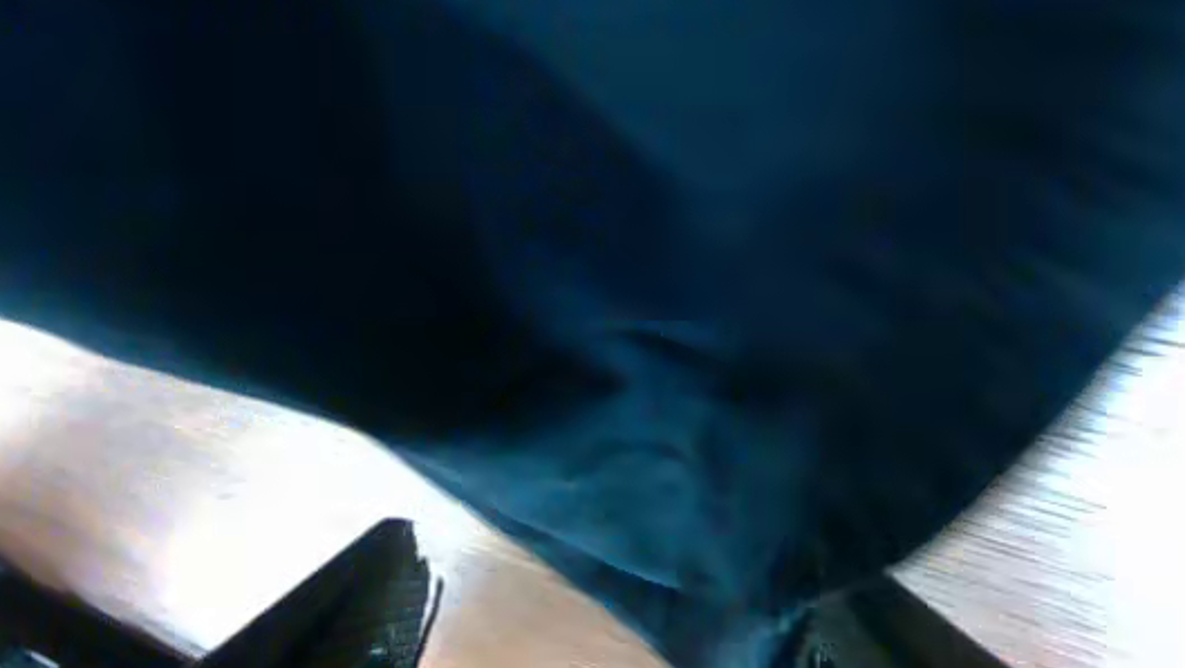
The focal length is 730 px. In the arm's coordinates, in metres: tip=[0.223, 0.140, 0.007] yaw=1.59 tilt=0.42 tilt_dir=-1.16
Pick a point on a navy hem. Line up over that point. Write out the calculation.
Navy hem: pixel (673, 453)
Spot straight below the gripper: (644, 461)
Gap right in the picture ~ 0.004 m
Gap up in the picture ~ 0.003 m
Picture right, in the arm's axes = (cos(yaw), sin(yaw)) = (cos(1.59), sin(1.59)) = (-0.019, 1.000)
Picture up, in the arm's axes = (-sin(yaw), cos(yaw)) = (-1.000, -0.019)
Move = gap right * picture right + gap up * picture up = 0.004 * (-0.019, 1.000) + 0.003 * (-1.000, -0.019) = (-0.003, 0.004) m
Target = tip + move = (0.223, 0.140) + (-0.003, 0.004) = (0.220, 0.144) m
Length of the move = sqrt((-0.003)**2 + 0.004**2) = 0.005 m
Lined up already (within 0.02 m)? 0.005 < 0.02, so yes
